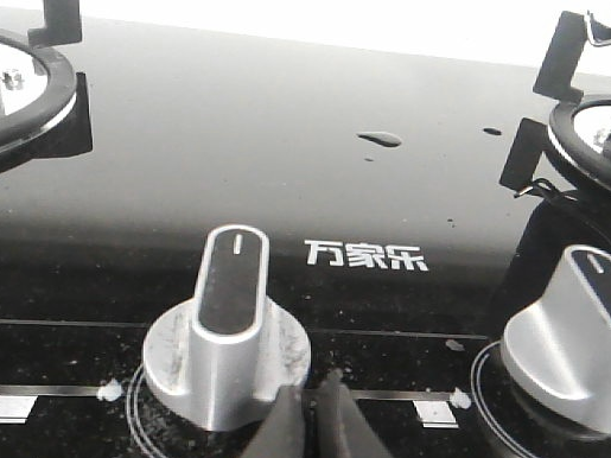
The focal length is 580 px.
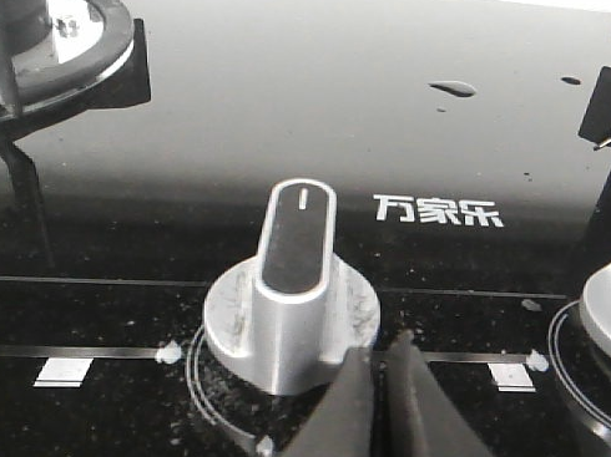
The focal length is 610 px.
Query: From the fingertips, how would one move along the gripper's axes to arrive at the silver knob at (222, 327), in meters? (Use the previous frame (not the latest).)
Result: 0.019 m left, 0.015 m up and 0.015 m forward, gripper frame.
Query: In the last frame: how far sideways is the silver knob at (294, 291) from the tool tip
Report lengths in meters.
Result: 0.017 m left or so.
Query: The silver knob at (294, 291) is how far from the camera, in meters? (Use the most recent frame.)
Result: About 0.123 m.
